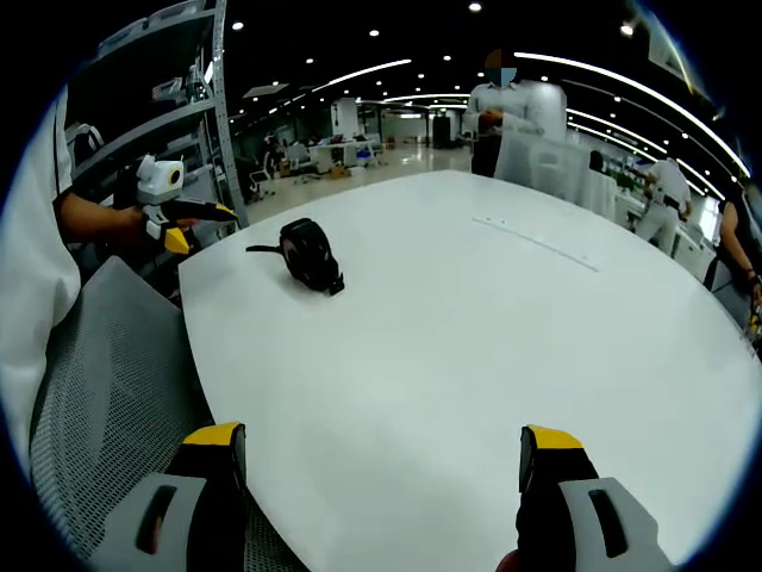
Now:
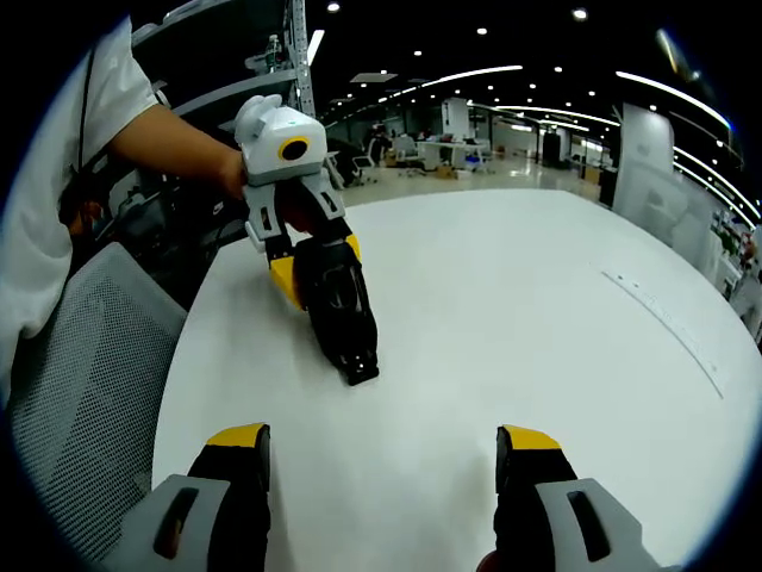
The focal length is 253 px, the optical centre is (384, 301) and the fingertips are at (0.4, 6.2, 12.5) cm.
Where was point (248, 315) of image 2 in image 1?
[233, 304]
